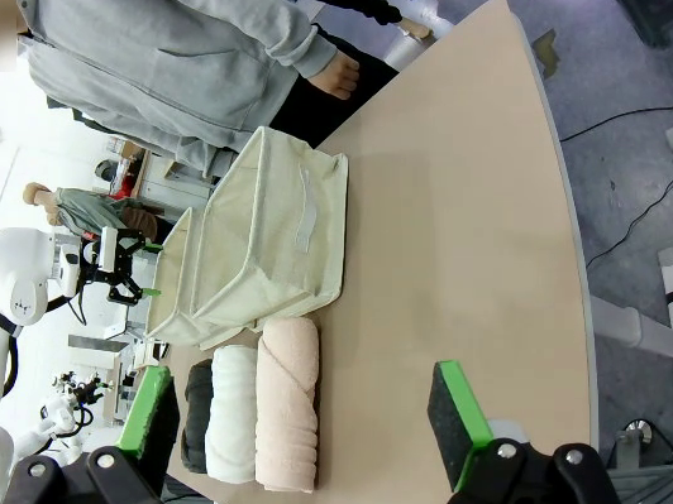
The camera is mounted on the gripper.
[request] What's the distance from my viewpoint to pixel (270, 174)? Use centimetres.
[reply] 56.2 cm
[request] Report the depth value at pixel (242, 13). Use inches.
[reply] 21.9 in
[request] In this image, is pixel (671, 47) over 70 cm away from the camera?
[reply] Yes
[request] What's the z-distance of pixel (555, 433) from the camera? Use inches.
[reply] 11.3 in
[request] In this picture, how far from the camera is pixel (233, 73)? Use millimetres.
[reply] 695 mm
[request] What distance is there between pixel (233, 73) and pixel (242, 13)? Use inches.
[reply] 5.9 in
